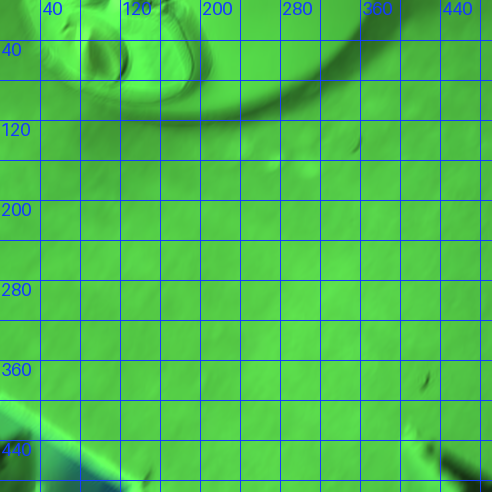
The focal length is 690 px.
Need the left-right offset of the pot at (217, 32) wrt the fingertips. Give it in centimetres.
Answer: left: 0.6 cm
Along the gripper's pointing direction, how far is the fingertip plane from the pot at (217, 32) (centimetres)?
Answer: 30.6 cm
